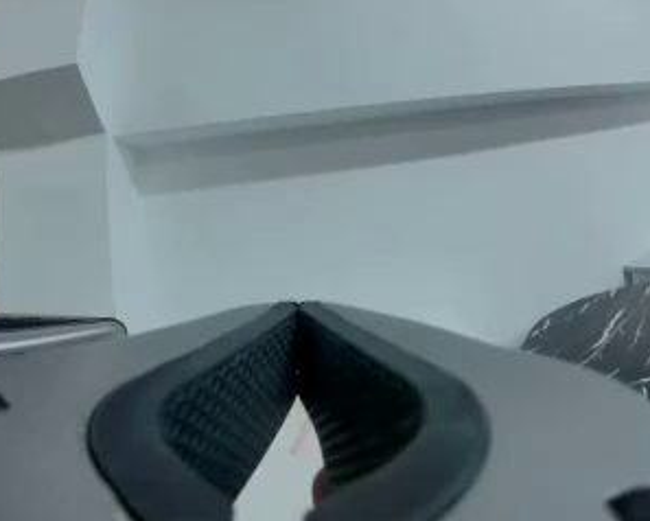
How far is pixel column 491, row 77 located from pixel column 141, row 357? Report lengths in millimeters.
1105
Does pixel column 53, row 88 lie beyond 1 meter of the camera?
Nope.
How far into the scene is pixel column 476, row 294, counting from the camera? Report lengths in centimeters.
108.1
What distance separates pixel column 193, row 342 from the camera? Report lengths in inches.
3.4
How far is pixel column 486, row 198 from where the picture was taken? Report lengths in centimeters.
105.4
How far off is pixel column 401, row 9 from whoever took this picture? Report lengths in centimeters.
79.4
